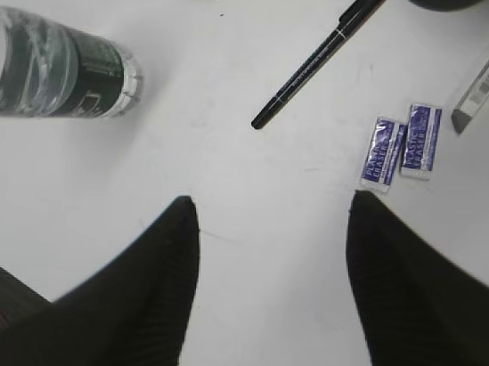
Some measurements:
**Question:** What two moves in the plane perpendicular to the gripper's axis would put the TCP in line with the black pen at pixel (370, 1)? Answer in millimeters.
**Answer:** right 73 millimeters / up 32 millimeters

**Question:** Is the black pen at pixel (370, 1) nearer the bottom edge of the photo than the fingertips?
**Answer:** nope

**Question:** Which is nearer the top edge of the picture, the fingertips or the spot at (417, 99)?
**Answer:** the spot at (417, 99)

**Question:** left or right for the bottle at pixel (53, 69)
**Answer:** left

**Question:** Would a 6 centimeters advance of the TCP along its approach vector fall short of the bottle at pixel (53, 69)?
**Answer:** yep

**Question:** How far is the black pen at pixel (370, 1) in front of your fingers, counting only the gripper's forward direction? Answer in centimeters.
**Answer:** ~22.1 centimeters

